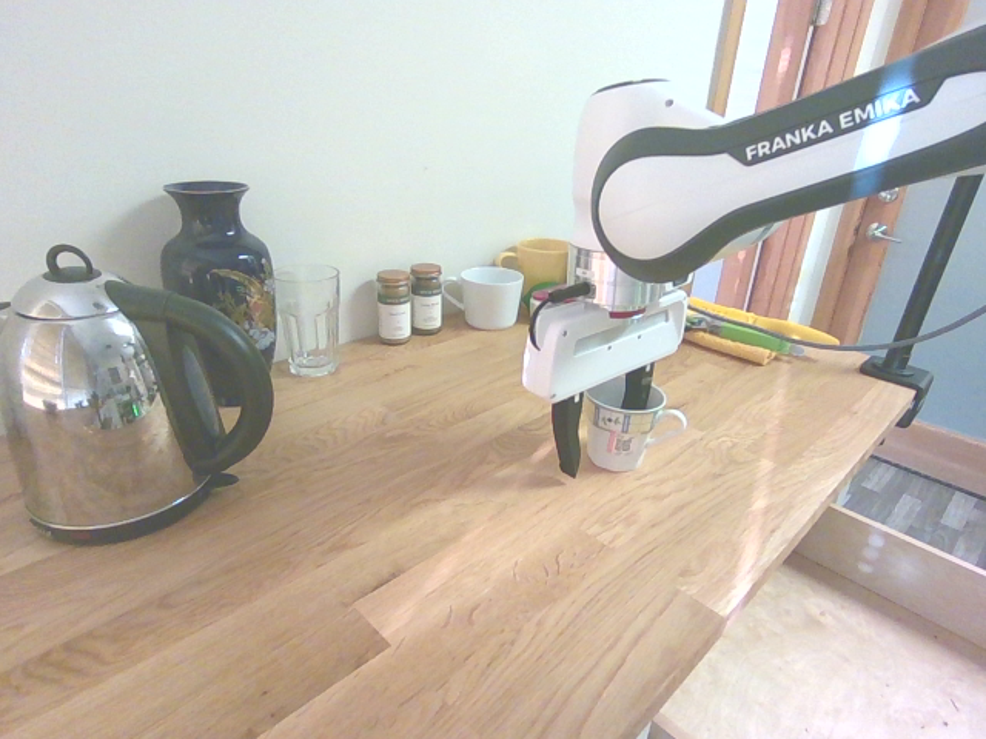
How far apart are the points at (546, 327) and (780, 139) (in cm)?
22.9
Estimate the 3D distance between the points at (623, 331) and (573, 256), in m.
0.089
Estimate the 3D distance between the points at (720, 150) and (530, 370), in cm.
24.0
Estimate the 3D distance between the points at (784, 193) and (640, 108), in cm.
17.1
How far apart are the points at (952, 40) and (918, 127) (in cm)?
3.8
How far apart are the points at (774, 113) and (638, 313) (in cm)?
23.3
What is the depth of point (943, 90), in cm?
28.0
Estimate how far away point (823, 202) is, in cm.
32.4
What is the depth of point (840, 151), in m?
0.310
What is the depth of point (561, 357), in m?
0.511
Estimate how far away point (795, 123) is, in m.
0.317
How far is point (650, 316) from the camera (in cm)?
58.0
